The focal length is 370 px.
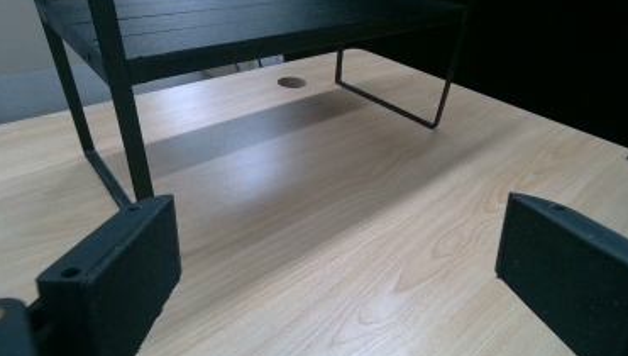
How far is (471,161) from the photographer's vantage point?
22.69 inches

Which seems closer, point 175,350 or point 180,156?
point 175,350

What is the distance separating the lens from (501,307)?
0.345 metres

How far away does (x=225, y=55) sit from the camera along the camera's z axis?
1.004ft

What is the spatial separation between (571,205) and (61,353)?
578 mm

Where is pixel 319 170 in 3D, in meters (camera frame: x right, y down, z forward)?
(0.007, -0.011, 0.527)

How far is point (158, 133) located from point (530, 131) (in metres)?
0.656

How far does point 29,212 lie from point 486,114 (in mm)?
765

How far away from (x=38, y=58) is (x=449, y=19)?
58.62 inches

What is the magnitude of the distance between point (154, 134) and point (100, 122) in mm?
109

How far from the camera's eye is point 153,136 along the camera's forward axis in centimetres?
57.7

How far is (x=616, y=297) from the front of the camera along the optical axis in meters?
0.069

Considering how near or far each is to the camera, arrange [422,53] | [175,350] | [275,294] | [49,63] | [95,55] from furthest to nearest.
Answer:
[49,63], [422,53], [275,294], [175,350], [95,55]

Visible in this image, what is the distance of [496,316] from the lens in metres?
0.336

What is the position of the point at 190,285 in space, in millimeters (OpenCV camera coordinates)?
(-116, 101, 338)

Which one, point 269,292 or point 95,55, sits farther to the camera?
point 269,292

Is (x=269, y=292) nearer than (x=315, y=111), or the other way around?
(x=269, y=292)

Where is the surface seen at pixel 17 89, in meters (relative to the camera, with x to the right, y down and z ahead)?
(-1.372, -0.412, 1.642)

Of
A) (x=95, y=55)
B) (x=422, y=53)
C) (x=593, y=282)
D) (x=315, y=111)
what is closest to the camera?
(x=593, y=282)

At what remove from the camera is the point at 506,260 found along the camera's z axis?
0.325ft

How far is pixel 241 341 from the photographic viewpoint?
11.62 inches

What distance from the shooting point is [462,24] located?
551mm

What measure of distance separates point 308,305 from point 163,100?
539 mm
